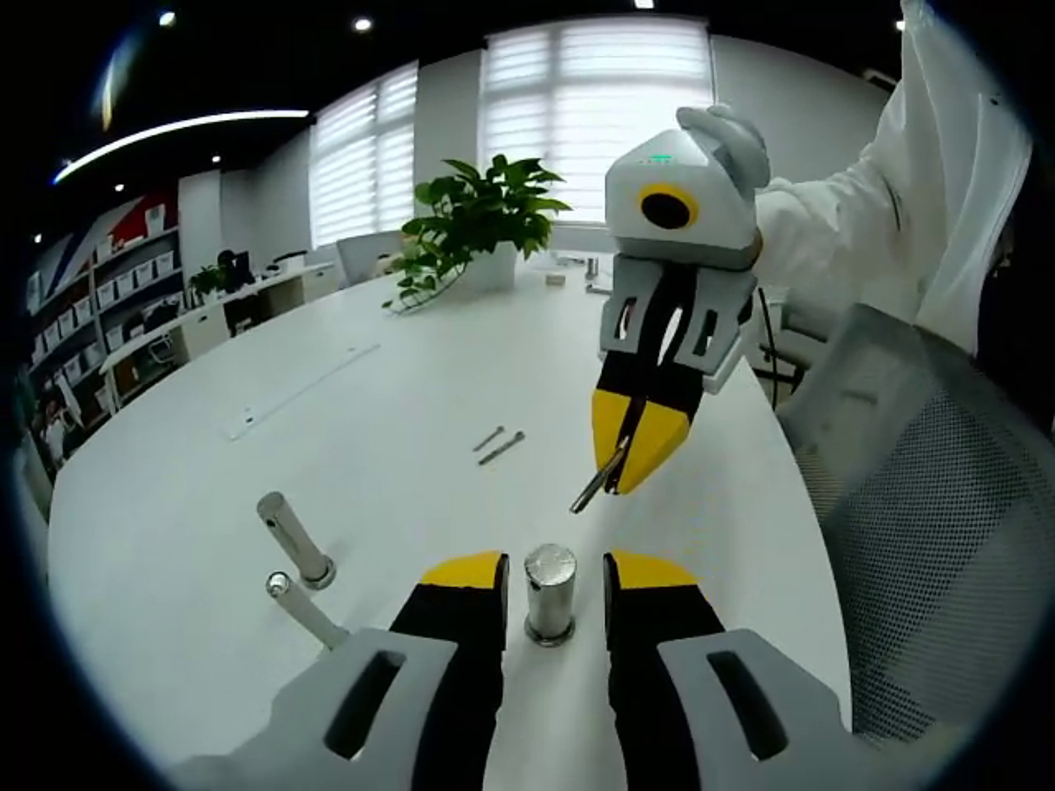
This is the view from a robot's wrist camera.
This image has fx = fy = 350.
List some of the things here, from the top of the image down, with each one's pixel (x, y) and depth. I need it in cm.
- white window blind: [361, 163], 249.7 cm
- green potted plant: [478, 223], 72.3 cm
- silver metal cylinder: [549, 569], 12.2 cm
- silver metal cylinder: [317, 571], 15.8 cm
- silver metal cylinder: [279, 585], 9.8 cm

